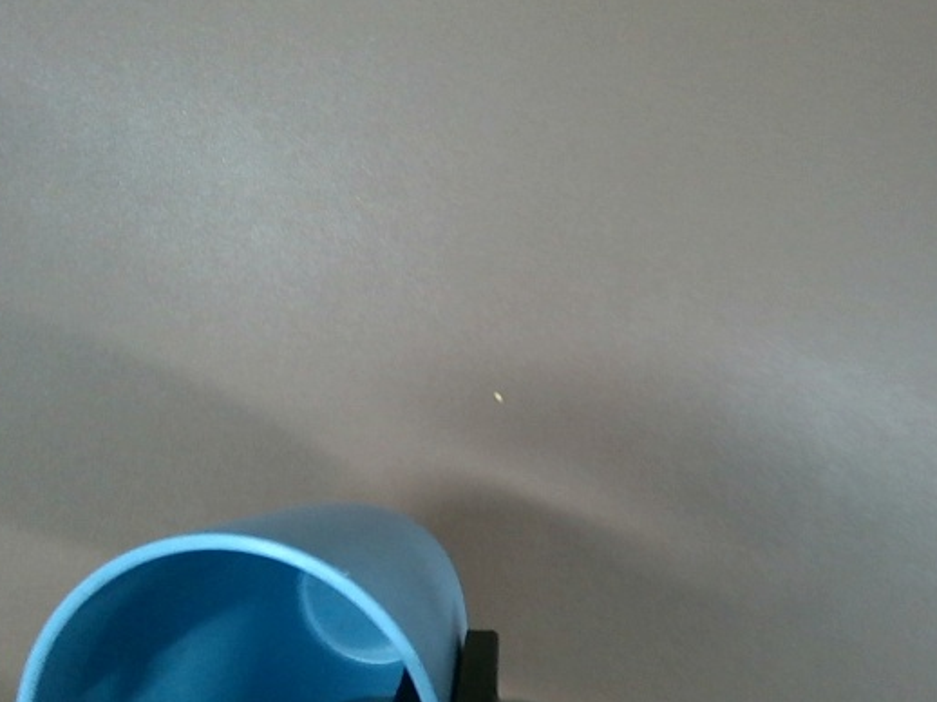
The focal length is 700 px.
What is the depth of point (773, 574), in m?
0.289
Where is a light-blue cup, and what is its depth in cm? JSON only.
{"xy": [286, 617], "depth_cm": 21.4}
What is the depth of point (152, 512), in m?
0.276
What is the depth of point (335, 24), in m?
0.248
